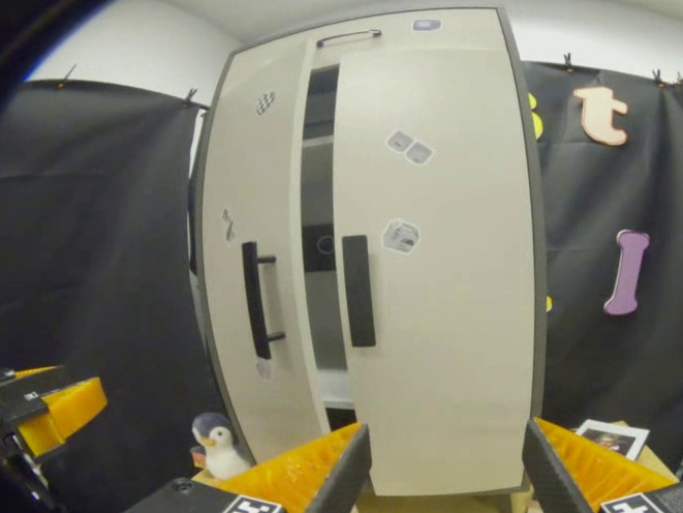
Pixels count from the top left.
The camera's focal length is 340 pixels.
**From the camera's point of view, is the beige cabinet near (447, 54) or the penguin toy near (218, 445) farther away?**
penguin toy

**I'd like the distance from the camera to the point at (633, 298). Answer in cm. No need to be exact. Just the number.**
63

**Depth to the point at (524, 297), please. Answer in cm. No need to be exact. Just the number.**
32

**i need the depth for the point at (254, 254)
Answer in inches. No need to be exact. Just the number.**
15

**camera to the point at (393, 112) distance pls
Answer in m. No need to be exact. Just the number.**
0.36

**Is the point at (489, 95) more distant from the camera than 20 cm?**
Yes.

